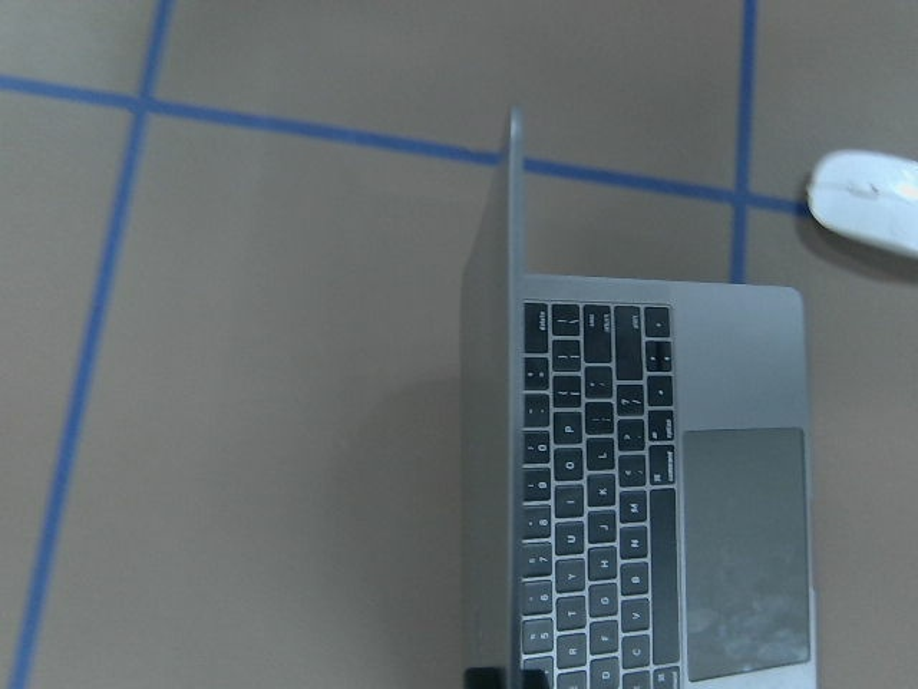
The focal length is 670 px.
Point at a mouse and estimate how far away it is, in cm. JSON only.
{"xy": [862, 193], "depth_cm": 41.9}
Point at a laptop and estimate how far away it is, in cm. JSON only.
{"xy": [636, 415], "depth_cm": 34.5}
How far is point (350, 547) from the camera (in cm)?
38.9
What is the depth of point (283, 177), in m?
0.422
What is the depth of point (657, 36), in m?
0.457
